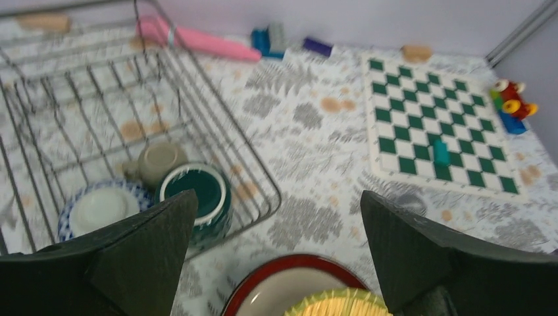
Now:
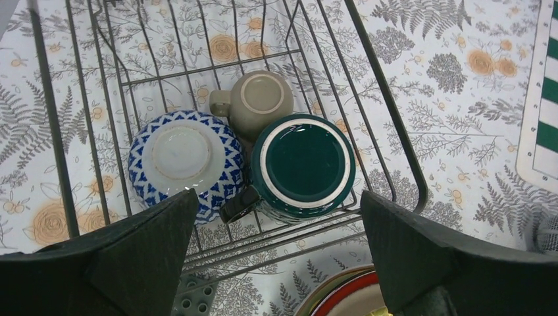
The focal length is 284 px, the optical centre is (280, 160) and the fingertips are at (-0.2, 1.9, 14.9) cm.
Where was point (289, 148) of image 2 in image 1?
[180, 188]
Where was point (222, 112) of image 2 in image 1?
[135, 176]
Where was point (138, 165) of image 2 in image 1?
[66, 228]
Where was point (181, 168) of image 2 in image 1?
[103, 221]
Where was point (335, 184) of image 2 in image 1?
[214, 206]
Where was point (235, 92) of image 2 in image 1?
[140, 160]
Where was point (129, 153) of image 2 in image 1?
[58, 222]
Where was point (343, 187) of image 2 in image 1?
[220, 208]
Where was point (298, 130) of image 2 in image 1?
[184, 174]
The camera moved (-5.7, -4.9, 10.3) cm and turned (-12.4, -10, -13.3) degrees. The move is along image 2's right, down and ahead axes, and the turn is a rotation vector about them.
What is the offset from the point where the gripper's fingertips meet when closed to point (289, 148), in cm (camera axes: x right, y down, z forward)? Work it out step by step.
Same point in image 1: (180, 188)
Lens distortion: small
With the camera's turn undone = (180, 188) rotated by (12.4, 10, 13.3) degrees = (235, 109)
Shift in x = 235 - 289 = -54 px
Pixels from centre = 235 - 280 = -45 px
Depth = (focal length * move right - pixels from centre * move ahead) / shift = (284 * (-5.7) - (-45) * 10.3) / (-54) = (-1618.8 - (-463.5)) / (-54) = -1155.3 / (-54) = 21.4 cm
Right of the camera = (x - centre x) * depth / focal length = (289 - 280) * 21.4 / 284 = 0.7 cm
Down from the camera = (y - centre y) * depth / focal length = (148 - 160) * 21.4 / 284 = -0.9 cm
Offset = (right, down, depth) - fingertips = (0.7, -0.9, 21.4) - (-0.2, 1.9, 14.9) = (0.9, -2.8, 6.5) cm
Between the fingers? no
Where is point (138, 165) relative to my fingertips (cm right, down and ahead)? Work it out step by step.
Same point in image 1: (66, 228)
Lens distortion: small
With the camera's turn undone = (66, 228) rotated by (12.4, 10, 13.3) degrees = (135, 122)
Shift in y = 122 - 165 = -43 px
Pixels from centre = 122 - 160 = -38 px
Depth = (focal length * move down - pixels from centre * move ahead) / shift = (284 * (-4.9) - (-38) * 10.3) / (-43) = (-1391.6 - (-391.4)) / (-43) = -1000.2 / (-43) = 23.3 cm
Right of the camera = (x - centre x) * depth / focal length = (138 - 280) * 23.3 / 284 = -11.7 cm
Down from the camera = (y - centre y) * depth / focal length = (165 - 160) * 23.3 / 284 = 0.4 cm
Offset = (right, down, depth) - fingertips = (-11.7, 0.4, 23.3) - (-0.2, 1.9, 14.9) = (-11.5, -1.5, 8.4) cm
Between the fingers? no
